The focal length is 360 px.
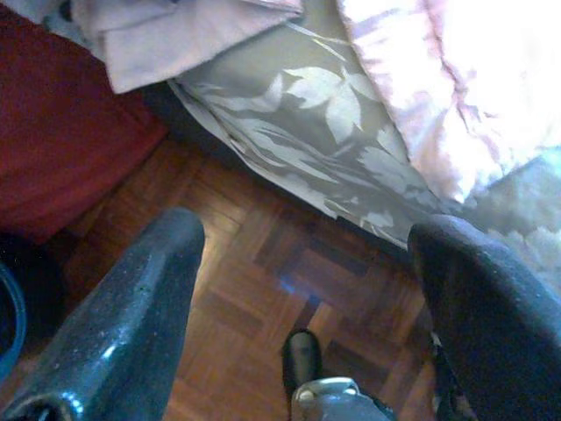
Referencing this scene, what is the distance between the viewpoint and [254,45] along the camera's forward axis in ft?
0.904

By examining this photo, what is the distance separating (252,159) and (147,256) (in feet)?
1.282

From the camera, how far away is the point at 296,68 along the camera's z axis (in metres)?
0.276

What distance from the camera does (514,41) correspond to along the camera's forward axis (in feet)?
0.776

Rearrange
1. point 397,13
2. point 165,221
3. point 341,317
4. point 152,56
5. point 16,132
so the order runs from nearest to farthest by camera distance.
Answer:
point 165,221 → point 397,13 → point 152,56 → point 16,132 → point 341,317

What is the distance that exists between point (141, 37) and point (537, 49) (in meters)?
0.283

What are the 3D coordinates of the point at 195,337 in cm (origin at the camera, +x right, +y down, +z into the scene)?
(-15.8, 23.8, 66.6)

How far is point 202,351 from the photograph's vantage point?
26.19 inches

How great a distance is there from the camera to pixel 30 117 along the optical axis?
0.425 metres

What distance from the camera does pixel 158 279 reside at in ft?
0.216

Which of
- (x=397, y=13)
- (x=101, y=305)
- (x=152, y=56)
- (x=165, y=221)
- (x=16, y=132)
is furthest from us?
(x=16, y=132)

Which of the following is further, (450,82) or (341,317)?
(341,317)

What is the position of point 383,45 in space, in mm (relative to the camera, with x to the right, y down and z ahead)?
(72, -115, 243)

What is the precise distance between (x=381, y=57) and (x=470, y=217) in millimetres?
159

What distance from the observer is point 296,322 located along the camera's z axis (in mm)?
670

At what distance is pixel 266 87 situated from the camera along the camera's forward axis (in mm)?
294

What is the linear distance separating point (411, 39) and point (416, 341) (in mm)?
585

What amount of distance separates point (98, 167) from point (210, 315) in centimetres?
33.1

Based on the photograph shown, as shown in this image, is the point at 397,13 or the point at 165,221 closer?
the point at 165,221

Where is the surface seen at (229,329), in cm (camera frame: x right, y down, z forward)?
(-9.6, 22.3, 66.6)

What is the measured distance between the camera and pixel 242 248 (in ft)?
2.241

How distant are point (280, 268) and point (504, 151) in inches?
19.26

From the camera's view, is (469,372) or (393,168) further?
(393,168)
